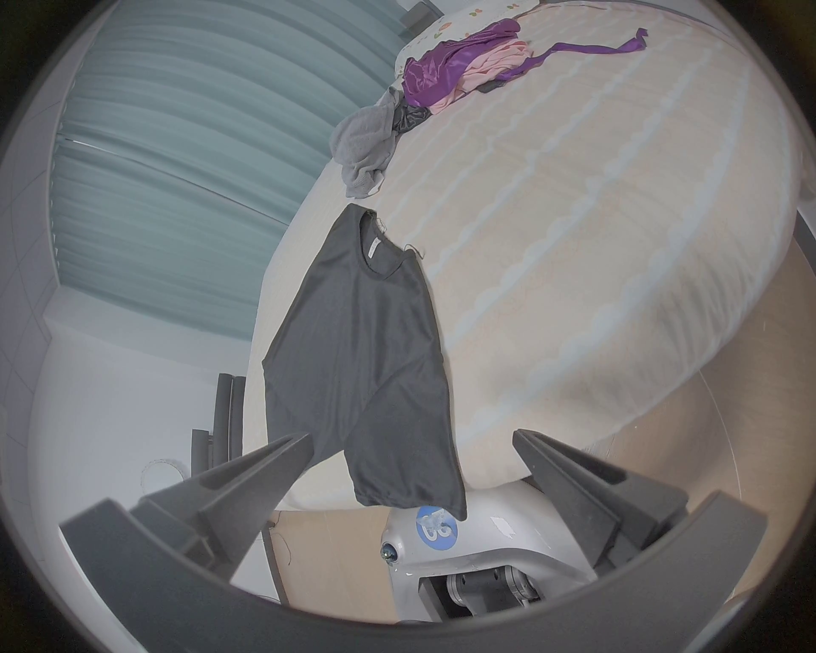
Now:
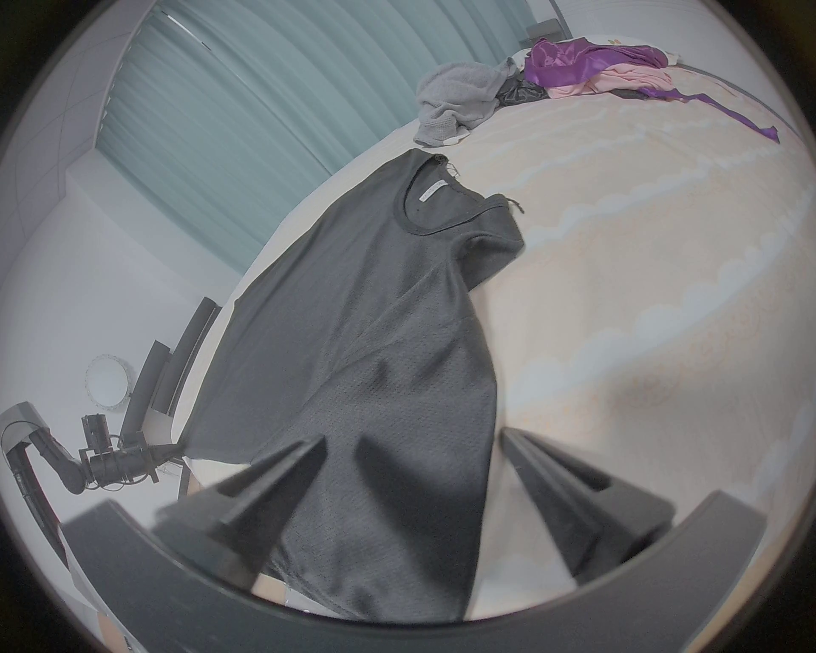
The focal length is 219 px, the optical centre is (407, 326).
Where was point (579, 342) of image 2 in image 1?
[451, 321]
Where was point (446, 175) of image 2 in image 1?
[378, 231]
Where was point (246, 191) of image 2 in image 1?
[218, 268]
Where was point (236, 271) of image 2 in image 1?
[241, 339]
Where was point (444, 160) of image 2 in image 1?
[373, 214]
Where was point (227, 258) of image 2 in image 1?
[225, 332]
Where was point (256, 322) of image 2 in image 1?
[296, 371]
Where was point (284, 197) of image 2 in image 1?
[254, 259]
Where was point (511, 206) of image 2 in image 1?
[416, 254]
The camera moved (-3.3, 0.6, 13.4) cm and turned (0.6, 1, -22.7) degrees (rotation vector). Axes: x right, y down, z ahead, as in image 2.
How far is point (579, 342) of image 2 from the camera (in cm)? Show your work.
Match in image 1: (451, 321)
Lens distortion: too large to triangulate
Estimated depth ≈ 7.5 cm
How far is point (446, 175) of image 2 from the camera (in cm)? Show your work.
Match in image 1: (378, 231)
Lens distortion: too large to triangulate
Estimated depth ≈ 21.1 cm
